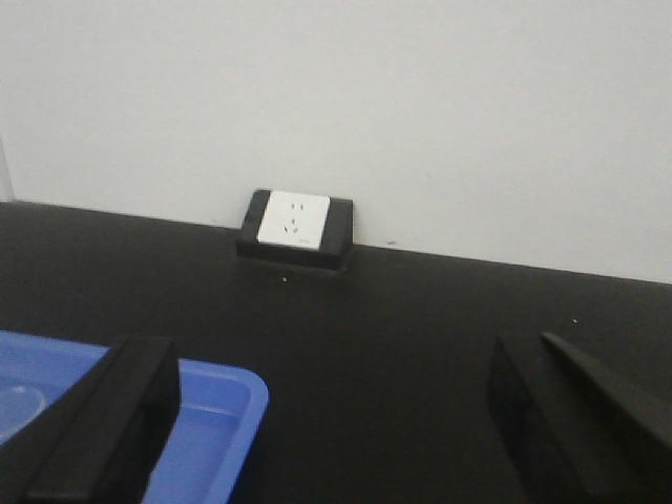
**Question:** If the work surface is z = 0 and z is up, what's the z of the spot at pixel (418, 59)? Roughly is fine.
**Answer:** ~10in.

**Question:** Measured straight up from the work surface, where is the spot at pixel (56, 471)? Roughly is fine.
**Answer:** ~11in.

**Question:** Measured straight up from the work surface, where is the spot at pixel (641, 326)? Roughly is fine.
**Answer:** ~0in.

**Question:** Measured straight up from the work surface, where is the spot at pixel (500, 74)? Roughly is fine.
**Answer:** ~10in.

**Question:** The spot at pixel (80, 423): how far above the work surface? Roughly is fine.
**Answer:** ~11in.

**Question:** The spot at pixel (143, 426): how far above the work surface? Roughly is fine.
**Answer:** ~10in.

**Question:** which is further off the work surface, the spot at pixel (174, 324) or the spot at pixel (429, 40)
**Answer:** The spot at pixel (429, 40).

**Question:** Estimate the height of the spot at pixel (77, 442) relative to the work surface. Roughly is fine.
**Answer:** ~11in.

